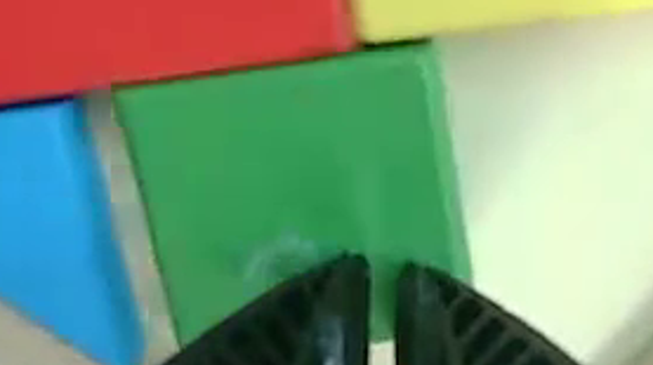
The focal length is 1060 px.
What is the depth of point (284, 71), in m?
0.113
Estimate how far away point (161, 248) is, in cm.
11.9
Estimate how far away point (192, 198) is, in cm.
11.7
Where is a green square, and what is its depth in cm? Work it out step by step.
Location: (274, 170)
Opposite edges: (151, 229), (457, 181)
Size in pixels = √((457 − 151)² + (229 − 181)²) = 310 px
True size ≈ 3.4 cm
Distance from the camera = focal length × true size ÷ size in pixels = 1060 × 3.4 ÷ 310 = 11.6 cm
